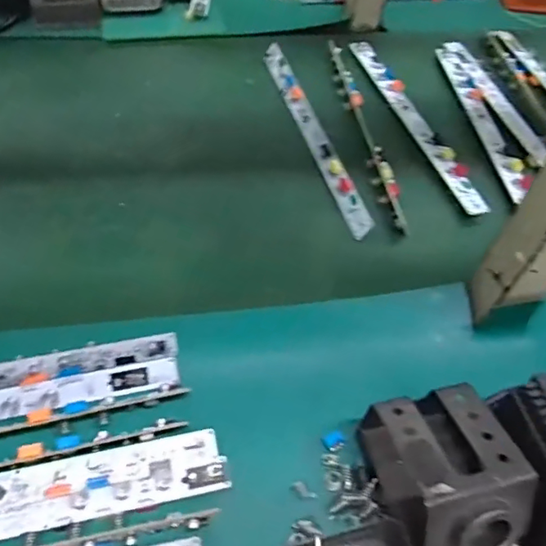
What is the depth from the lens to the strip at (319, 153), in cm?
55.0
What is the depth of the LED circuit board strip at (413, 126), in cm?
58.0
